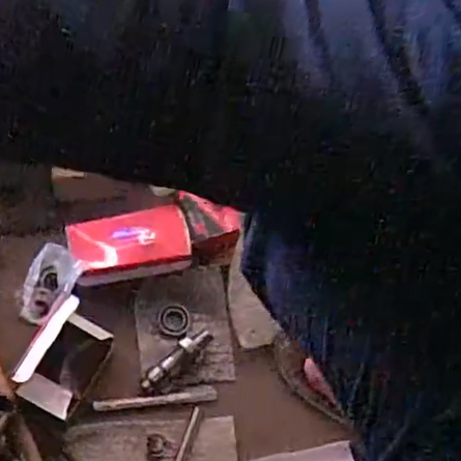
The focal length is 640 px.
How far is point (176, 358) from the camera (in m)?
0.69
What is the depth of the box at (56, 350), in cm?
64.3
